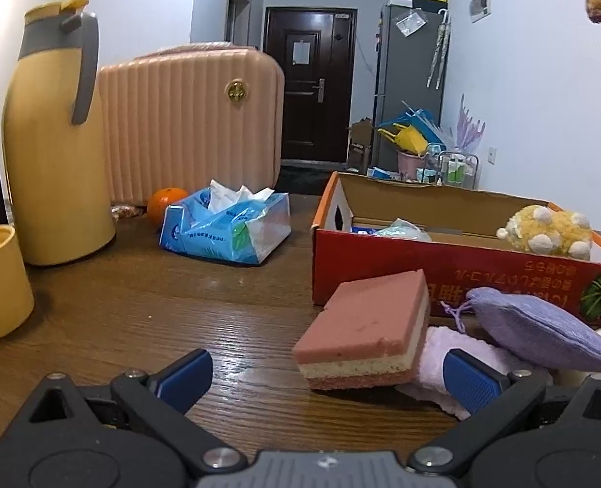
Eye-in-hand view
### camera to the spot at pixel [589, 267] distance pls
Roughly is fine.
10 inches

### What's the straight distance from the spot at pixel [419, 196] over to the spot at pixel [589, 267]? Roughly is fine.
10 inches

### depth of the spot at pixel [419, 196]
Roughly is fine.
19 inches

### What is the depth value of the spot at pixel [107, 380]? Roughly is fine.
8 inches

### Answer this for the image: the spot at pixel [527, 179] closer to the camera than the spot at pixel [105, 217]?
no

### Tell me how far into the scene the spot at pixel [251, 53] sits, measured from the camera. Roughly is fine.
17 inches

